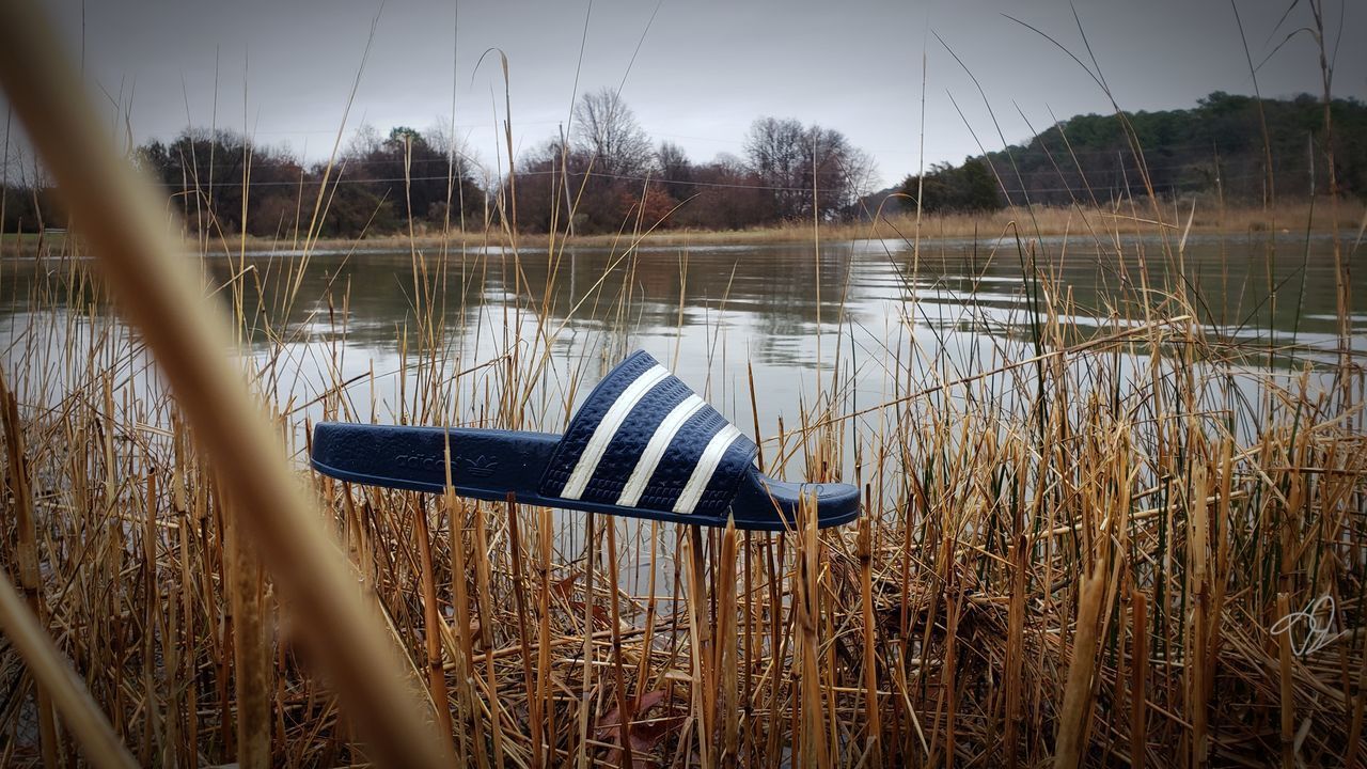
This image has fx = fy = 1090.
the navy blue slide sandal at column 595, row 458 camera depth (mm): 558
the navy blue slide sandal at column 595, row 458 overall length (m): 0.28
